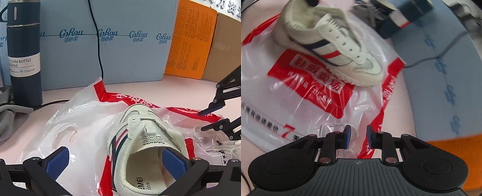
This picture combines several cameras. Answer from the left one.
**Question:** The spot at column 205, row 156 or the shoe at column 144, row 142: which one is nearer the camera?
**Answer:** shoe at column 144, row 142

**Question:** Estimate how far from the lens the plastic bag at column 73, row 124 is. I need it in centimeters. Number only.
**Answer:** 29.0

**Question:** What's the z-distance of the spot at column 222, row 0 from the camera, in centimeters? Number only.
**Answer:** 382.5

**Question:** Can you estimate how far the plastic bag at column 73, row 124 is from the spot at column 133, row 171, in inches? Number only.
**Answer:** 5.5

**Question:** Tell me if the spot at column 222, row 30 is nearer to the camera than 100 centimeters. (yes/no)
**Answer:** Yes

